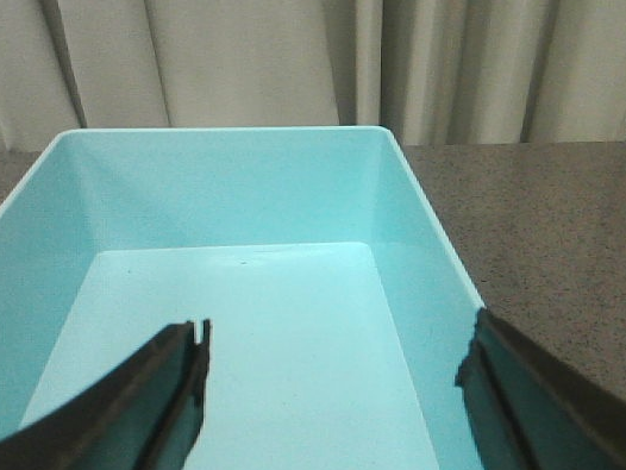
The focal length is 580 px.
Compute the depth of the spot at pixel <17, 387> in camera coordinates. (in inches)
12.8 in
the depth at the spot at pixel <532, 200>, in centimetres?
56.2 cm
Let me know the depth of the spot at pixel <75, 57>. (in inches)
22.7 in
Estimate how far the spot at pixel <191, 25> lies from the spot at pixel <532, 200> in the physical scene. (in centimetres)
38.2 cm
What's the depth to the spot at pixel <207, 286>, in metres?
0.433 m
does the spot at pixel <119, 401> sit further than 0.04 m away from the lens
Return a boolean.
true
